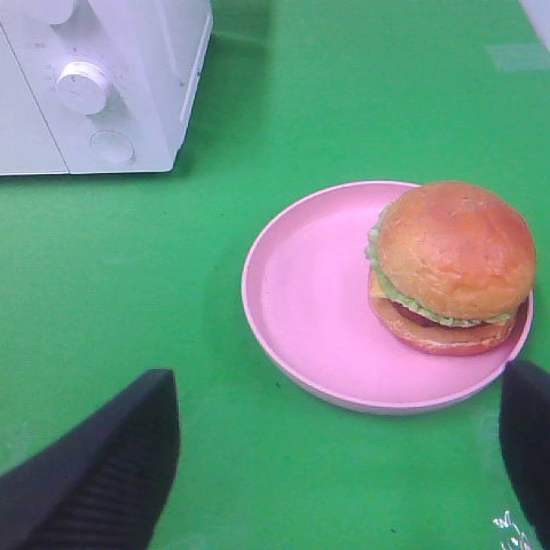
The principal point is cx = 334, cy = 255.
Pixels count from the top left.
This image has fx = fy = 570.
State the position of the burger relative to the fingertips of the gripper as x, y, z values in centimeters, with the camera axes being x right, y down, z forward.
(6.7, -3.2, 21.0)

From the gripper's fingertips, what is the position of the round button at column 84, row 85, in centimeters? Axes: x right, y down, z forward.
(-18.5, -15.6, 30.7)

